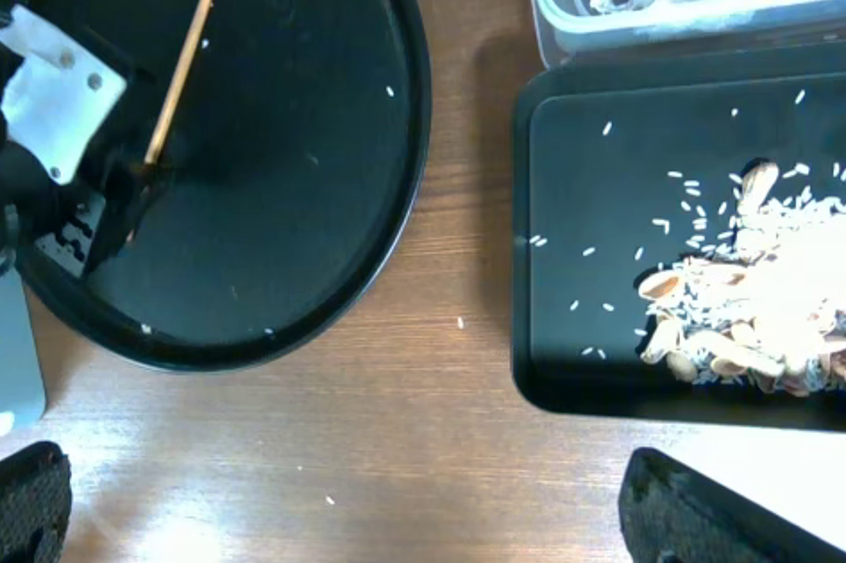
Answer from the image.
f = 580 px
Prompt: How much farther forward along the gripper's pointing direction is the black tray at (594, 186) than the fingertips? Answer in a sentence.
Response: The approach-axis offset between the TCP and the black tray at (594, 186) is 256 millimeters.

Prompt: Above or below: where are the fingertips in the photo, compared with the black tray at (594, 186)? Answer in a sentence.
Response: In the photo, the fingertips are below the black tray at (594, 186).

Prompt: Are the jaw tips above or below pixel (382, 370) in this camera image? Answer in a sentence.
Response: The jaw tips appear below pixel (382, 370) in the camera image.

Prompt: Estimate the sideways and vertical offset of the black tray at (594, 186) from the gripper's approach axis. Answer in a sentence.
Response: In the gripper frame, pointing the fingers straight at the black tray at (594, 186) calls for a shift of 146 millimeters right and 29 millimeters down.

